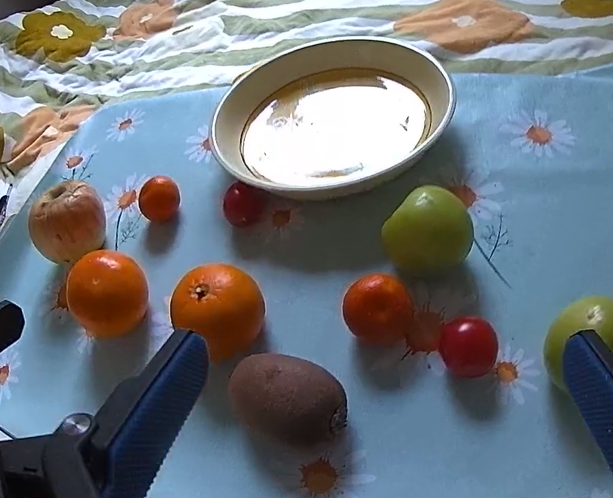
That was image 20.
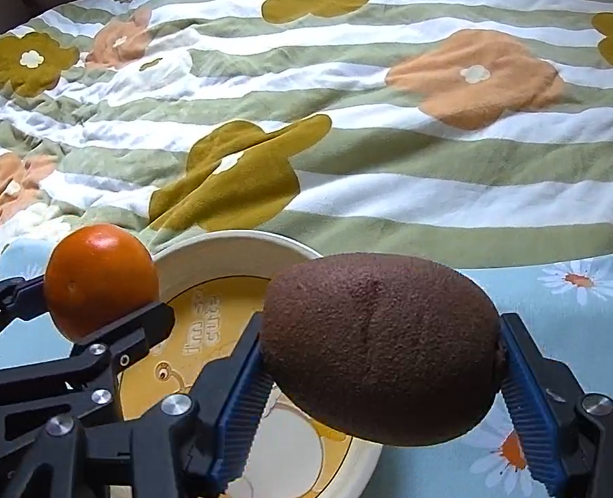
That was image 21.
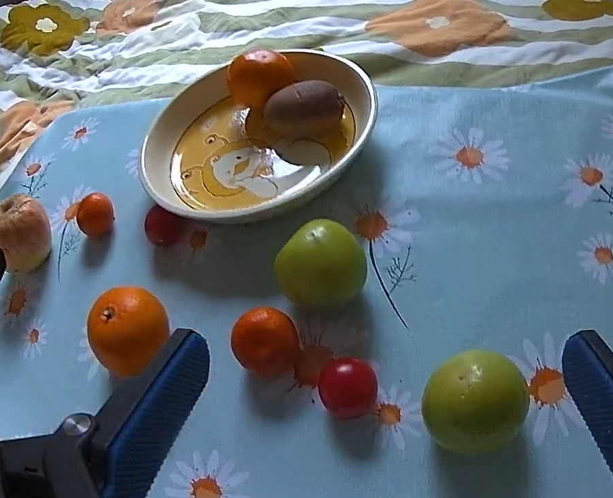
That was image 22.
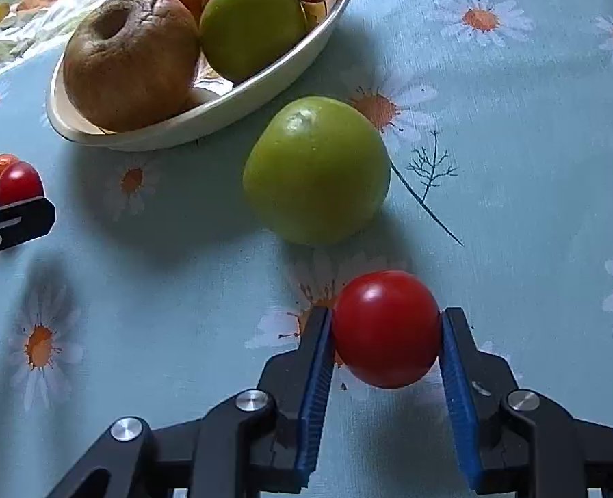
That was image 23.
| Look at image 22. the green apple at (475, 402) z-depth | 16.3 cm |
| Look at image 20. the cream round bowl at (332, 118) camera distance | 34.7 cm |
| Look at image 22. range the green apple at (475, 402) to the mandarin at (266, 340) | 11.3 cm |
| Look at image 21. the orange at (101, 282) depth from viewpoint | 16.7 cm |
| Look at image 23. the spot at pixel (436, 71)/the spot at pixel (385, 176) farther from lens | the spot at pixel (436, 71) |
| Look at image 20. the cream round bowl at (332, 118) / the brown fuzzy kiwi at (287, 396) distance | 23.9 cm |
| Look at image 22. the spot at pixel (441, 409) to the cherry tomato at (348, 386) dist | 5.1 cm |
